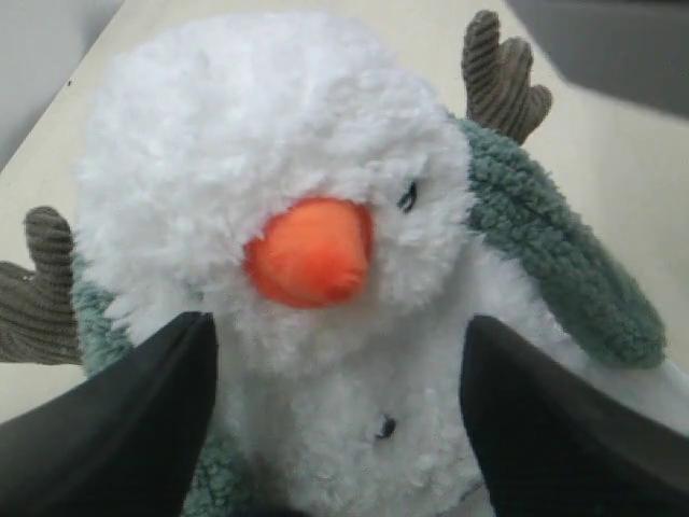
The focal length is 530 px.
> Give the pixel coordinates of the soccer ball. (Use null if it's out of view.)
null
> how far away is the green scarf @ (560, 259) from the camera in this shot
A rough figure will do. (Use null if it's out of view.)
Around 16 cm.
